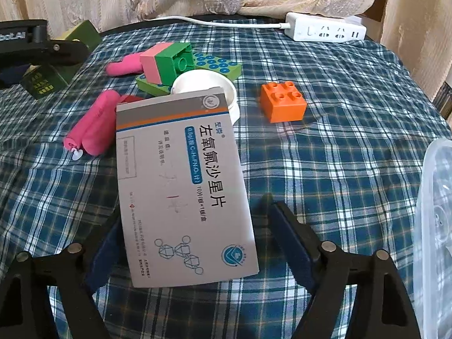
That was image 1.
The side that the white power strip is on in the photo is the right.
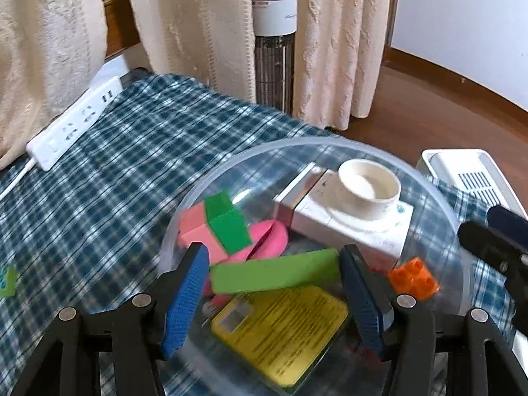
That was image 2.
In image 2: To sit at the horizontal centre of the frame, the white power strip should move right.
